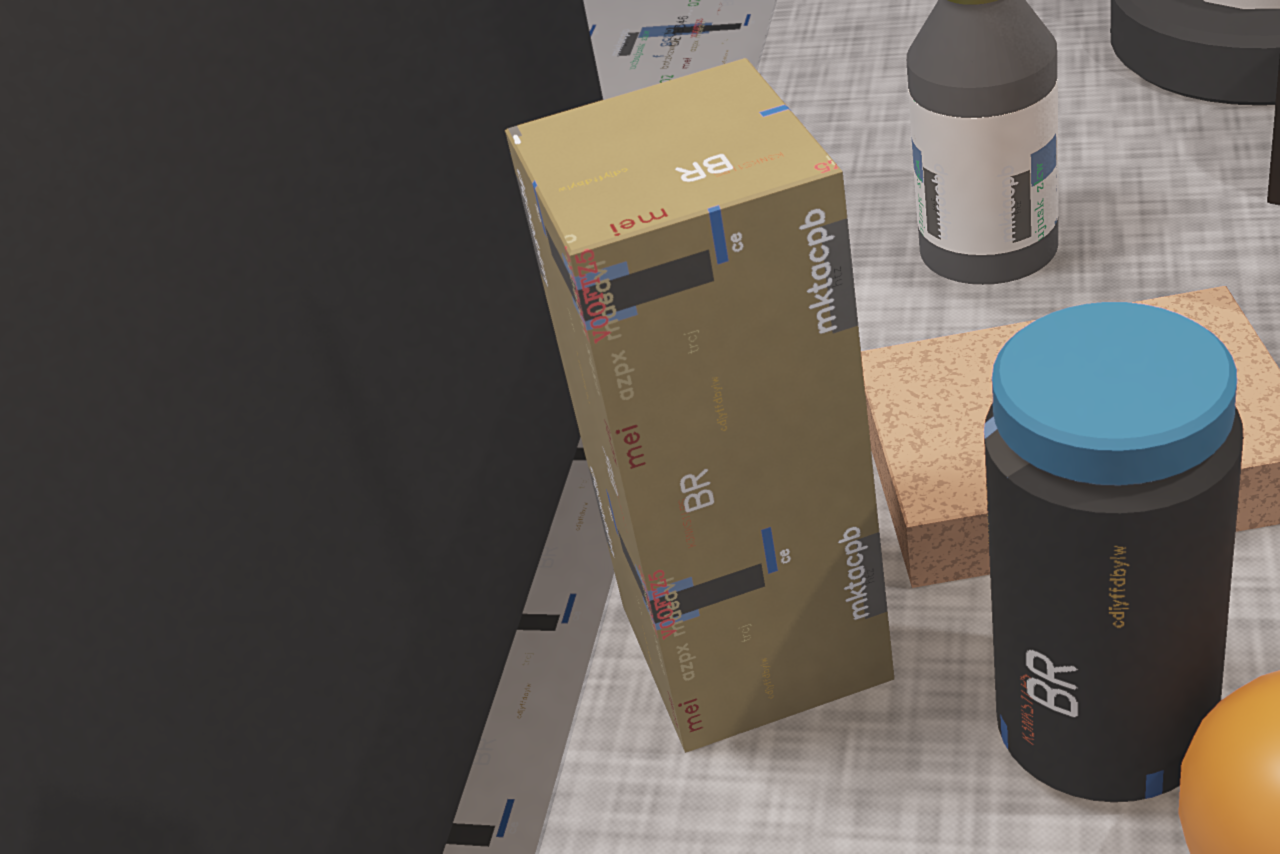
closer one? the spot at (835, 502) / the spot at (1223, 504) spot at (1223, 504)
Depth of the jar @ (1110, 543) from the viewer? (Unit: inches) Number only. 15.9
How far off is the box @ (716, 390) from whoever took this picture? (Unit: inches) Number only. 17.1
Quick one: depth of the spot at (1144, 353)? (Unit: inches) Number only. 16.2
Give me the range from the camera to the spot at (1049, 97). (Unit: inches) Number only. 25.1
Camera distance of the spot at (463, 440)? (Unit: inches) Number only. 52.5
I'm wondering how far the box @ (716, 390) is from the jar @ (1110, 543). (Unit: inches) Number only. 4.2
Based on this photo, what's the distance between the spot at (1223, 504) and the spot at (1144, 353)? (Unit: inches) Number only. 1.7
